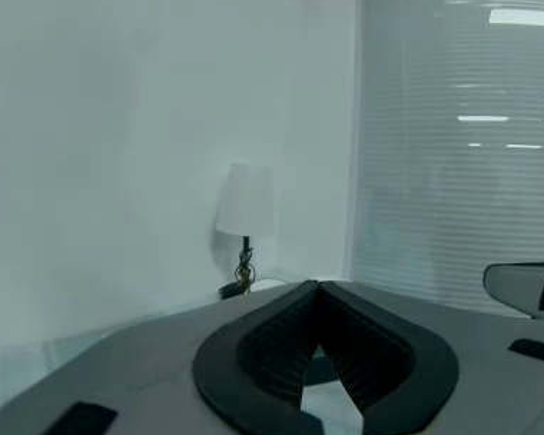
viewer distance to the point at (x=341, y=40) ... 64.1 centimeters.
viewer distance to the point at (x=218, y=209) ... 62.6 centimeters.
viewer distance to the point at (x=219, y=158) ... 59.6 centimeters.
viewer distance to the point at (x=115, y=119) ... 37.1 centimeters.
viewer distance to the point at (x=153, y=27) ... 35.7 centimeters.
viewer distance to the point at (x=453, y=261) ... 54.0 centimeters.
